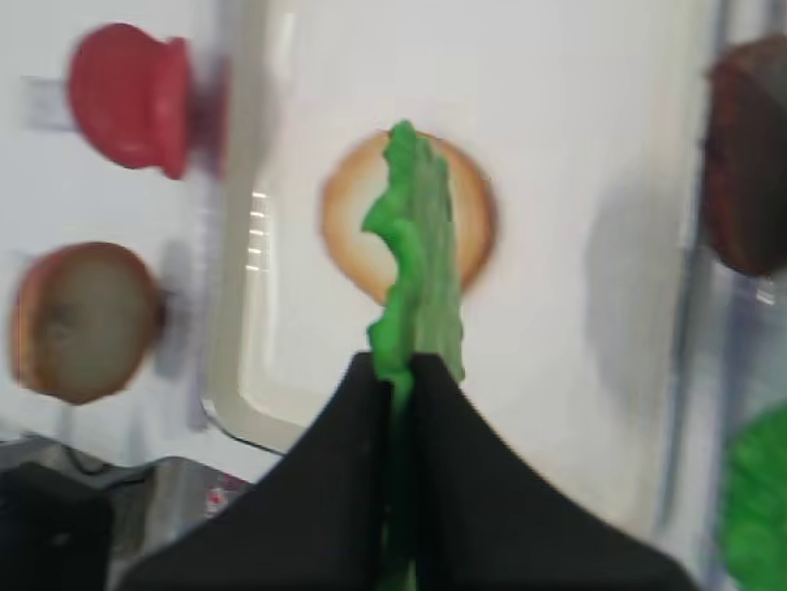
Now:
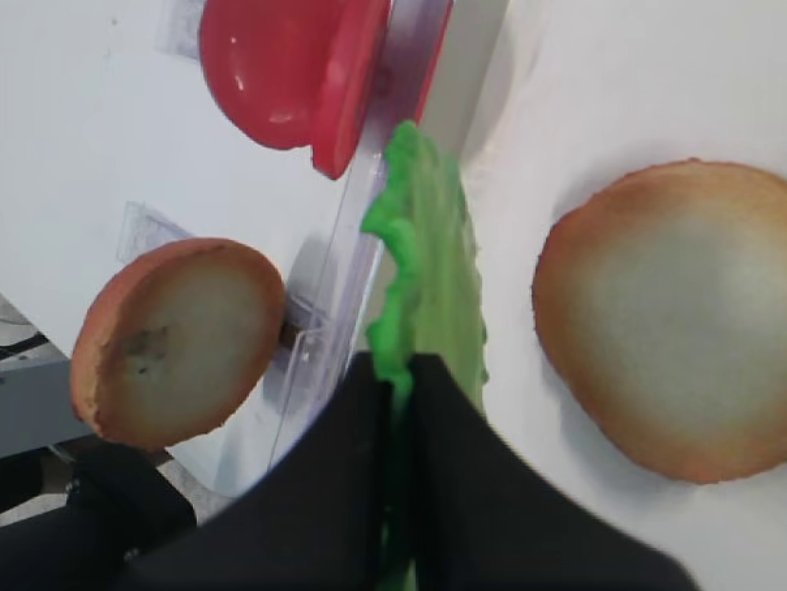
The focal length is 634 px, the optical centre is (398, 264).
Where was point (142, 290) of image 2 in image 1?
[52, 278]
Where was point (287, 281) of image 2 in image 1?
[160, 275]
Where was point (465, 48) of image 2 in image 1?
[246, 88]
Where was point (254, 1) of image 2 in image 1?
[102, 75]
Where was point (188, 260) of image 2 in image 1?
[81, 256]
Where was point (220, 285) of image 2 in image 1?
[107, 274]
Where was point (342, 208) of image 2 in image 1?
[187, 213]
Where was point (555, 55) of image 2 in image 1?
[301, 84]
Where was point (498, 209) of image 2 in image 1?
[289, 184]
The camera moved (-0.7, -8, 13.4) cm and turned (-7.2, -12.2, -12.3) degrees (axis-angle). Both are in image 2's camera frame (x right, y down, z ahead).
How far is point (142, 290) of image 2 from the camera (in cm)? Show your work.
Same point in image 1: (52, 278)
Lens distortion: small
With the camera's turn undone = (52, 278) rotated by (7.2, 12.2, 12.3) degrees = (220, 146)
Disparity in y = 146 − 290 = -144 px
Pixels from centre = 146 − 264 = -118 px
Depth = (focal length × move down − pixels from centre × move ahead) / disparity = (634 × (-8) − (-118) × 13.4) / (-144) = (-5072 − (-1581.2)) / (-144) = -3490.8 / (-144) = 24.2 cm
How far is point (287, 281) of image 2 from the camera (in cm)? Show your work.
Same point in image 1: (160, 275)
Lens distortion: small
With the camera's turn undone = (160, 275) rotated by (7.2, 12.2, 12.3) degrees = (314, 162)
Disparity in y = 162 − 281 = -119 px
Pixels from centre = 162 − 264 = -102 px
Depth = (focal length × move down − pixels from centre × move ahead) / disparity = (634 × (-8) − (-102) × 13.4) / (-119) = (-5072 − (-1366.8)) / (-119) = -3705.2 / (-119) = 31.1 cm
